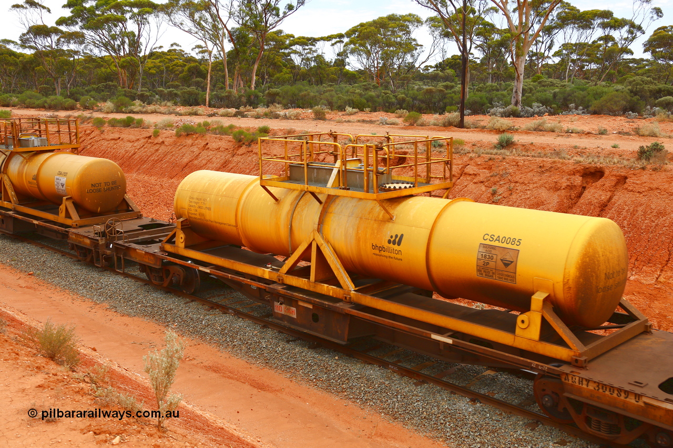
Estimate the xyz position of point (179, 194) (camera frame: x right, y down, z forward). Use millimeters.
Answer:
(-3442, -646, 12180)

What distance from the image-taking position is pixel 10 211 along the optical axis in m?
16.8

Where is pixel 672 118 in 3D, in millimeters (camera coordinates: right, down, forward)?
(17782, -5561, 29375)

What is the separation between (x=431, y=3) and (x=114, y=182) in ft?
85.6

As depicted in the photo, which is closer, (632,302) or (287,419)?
(287,419)

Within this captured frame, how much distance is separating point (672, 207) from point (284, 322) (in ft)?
34.4

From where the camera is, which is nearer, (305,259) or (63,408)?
(63,408)

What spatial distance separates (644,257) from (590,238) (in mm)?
8029

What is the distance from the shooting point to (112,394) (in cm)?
659

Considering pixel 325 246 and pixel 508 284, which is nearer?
pixel 508 284

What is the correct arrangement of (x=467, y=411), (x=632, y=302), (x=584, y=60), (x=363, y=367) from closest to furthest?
(x=467, y=411), (x=363, y=367), (x=632, y=302), (x=584, y=60)

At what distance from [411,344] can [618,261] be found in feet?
10.2

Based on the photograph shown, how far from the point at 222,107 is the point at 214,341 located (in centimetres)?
4268

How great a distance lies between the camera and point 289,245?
395 inches

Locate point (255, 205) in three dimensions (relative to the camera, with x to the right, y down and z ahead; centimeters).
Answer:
(-155, -35, 1060)

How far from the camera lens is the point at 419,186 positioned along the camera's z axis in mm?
9469

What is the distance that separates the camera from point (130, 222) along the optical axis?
597 inches

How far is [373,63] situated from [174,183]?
46.4 meters

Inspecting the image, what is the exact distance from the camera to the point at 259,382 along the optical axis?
28.5ft

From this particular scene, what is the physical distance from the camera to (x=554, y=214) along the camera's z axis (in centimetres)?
732

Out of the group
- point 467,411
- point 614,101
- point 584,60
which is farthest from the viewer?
point 584,60

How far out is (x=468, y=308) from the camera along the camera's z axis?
29.3 feet

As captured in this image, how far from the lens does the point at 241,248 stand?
1273cm
